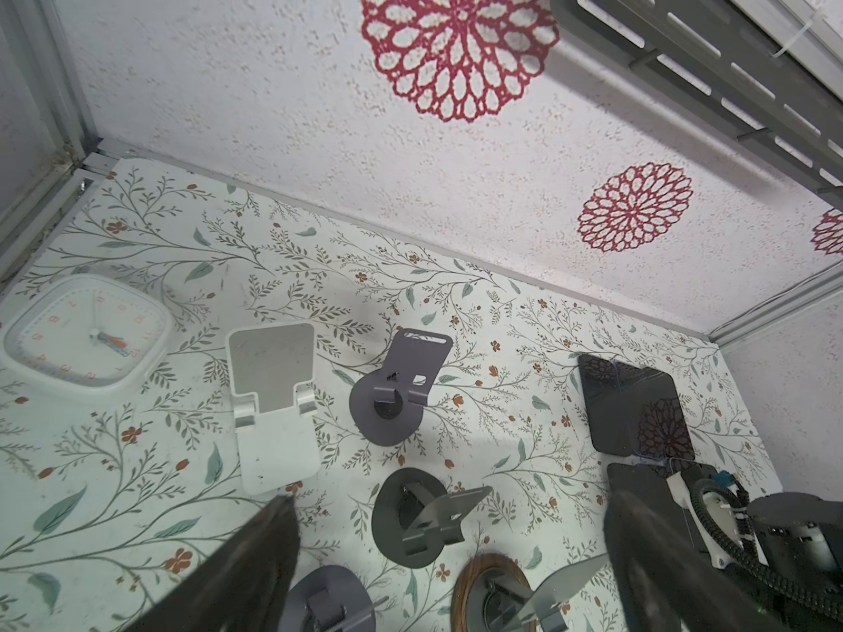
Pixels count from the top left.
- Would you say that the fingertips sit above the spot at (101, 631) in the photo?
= yes
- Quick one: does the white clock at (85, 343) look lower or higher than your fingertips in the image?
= higher
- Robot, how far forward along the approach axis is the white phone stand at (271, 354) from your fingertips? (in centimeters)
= 17
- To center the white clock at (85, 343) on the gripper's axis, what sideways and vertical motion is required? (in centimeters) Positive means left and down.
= 31, 6
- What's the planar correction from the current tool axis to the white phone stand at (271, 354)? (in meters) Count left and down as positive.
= 0.15, 0.07
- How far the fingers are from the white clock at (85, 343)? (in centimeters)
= 36
